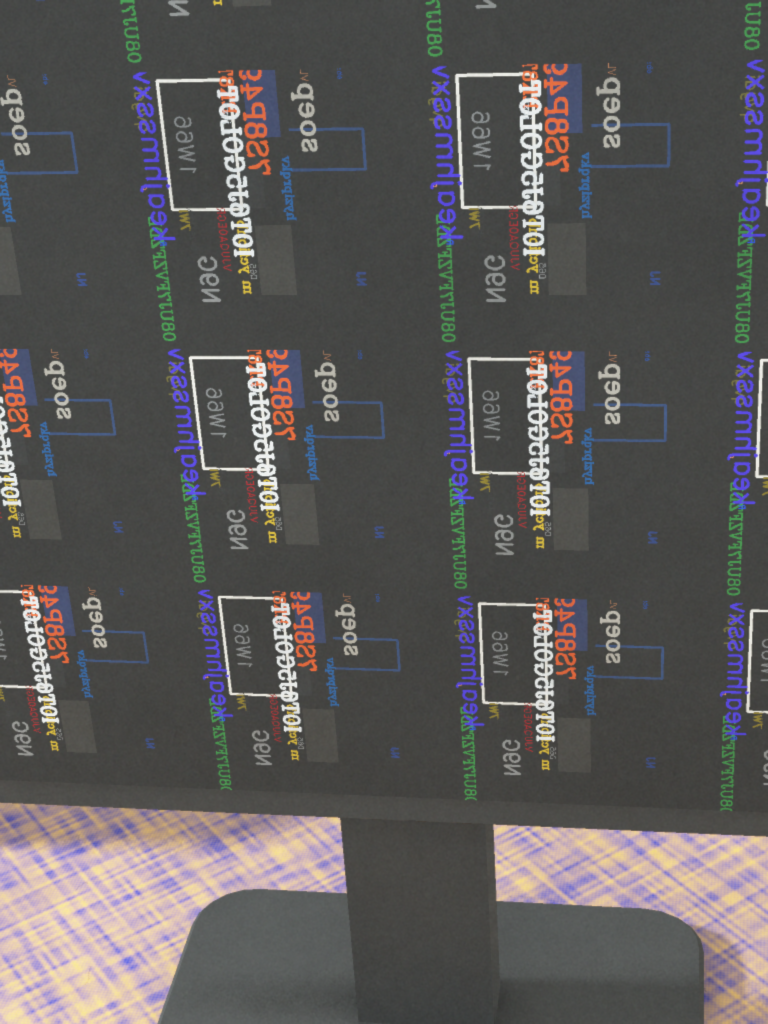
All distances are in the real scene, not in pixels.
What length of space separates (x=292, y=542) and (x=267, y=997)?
0.232 m

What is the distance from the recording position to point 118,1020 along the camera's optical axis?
30.62 inches

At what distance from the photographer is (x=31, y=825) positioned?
89.7cm

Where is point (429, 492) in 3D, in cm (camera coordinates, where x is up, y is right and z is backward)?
(0.6, 1.5, -62.1)

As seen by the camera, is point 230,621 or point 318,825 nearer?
point 230,621

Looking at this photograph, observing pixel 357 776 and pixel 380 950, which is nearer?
pixel 357 776

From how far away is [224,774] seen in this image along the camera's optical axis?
27.20 inches

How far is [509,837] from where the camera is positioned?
0.867m

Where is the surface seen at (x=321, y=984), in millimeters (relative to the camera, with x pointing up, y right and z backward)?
(-196, -26, -775)

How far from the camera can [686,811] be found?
26.32 inches

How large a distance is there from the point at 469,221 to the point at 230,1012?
0.361m

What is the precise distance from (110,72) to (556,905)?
16.49 inches

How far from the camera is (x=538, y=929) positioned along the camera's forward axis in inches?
31.35

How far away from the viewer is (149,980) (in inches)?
31.41

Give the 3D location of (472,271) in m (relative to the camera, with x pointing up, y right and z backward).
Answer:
(0.075, 0.027, -0.581)

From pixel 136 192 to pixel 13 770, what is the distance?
239mm

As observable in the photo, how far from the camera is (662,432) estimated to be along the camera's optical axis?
23.52 inches

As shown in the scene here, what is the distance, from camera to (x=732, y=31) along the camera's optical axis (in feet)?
1.750

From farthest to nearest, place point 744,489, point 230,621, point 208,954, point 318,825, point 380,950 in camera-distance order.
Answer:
point 318,825
point 208,954
point 380,950
point 230,621
point 744,489

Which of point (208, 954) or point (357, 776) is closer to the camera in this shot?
point (357, 776)

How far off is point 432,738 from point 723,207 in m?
0.221

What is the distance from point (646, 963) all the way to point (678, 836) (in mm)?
98

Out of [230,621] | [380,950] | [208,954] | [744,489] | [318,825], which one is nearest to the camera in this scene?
[744,489]
